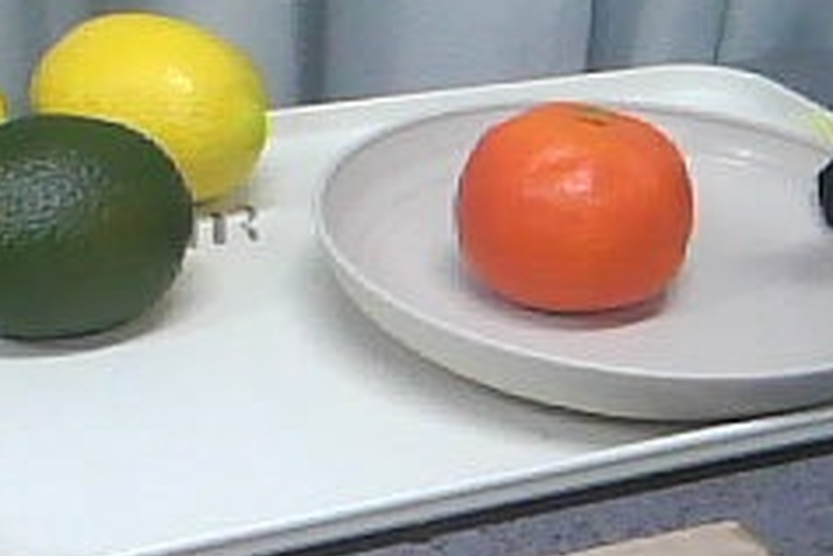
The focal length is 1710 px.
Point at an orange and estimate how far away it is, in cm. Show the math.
Location: (575, 201)
Edge pixels: (456, 206), (694, 206)
Apparent span = 694 − 456 = 238 px
Physical span ≈ 6.9 cm
Distance from the camera = focal length × physical span ÷ apparent span = 1710 × 6.9 ÷ 238 = 49.6 cm
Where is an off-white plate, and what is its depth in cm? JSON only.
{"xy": [785, 309], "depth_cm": 53.6}
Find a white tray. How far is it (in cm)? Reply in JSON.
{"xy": [250, 428], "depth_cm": 46.6}
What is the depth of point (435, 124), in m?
0.612
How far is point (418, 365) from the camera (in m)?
0.500
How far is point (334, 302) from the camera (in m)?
0.535
